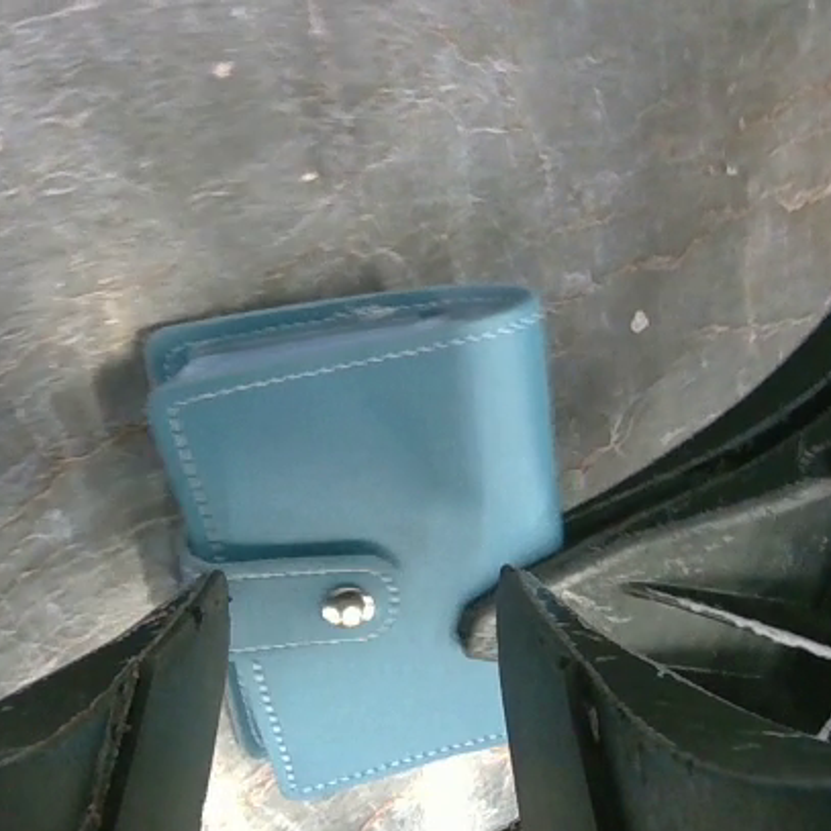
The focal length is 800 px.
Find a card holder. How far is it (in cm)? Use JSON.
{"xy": [356, 448], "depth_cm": 14.9}
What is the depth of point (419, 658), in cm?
17.3
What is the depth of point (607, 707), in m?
0.086
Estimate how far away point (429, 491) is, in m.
0.155
